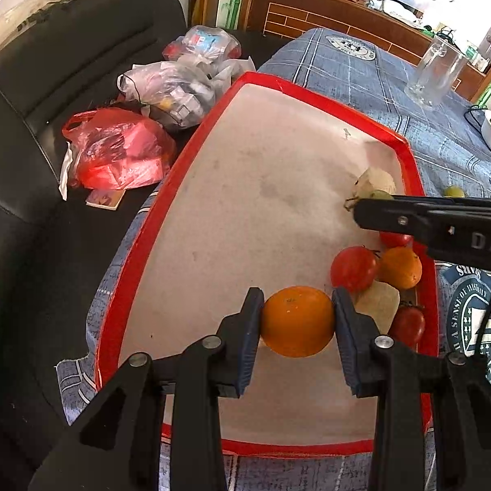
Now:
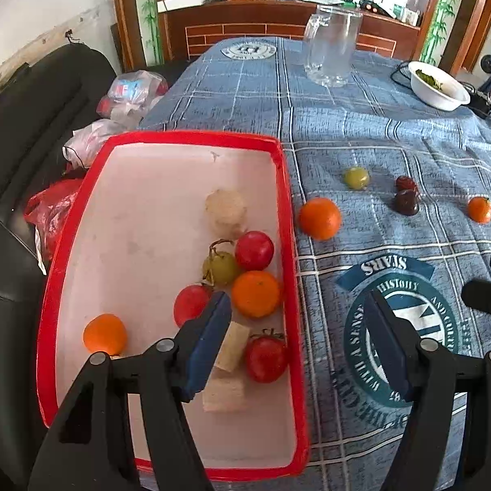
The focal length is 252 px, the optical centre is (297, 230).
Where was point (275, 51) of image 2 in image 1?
[374, 57]
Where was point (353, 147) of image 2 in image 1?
[449, 169]
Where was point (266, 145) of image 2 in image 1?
[396, 142]
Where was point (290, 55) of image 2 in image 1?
[386, 65]
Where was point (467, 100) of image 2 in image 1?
out of view
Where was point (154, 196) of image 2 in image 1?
[293, 148]
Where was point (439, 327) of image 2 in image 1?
out of view
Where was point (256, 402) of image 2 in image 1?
hidden
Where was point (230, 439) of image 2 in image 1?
[356, 410]
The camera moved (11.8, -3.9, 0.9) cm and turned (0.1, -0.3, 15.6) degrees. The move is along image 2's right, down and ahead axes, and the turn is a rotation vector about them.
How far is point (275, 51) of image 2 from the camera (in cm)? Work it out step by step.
Match in image 1: (374, 57)
Lens distortion: too large to triangulate
Estimated depth ≈ 46.2 cm
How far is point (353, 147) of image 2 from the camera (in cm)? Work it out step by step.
Match in image 1: (449, 169)
Lens distortion: too large to triangulate
Estimated depth ≈ 29.8 cm
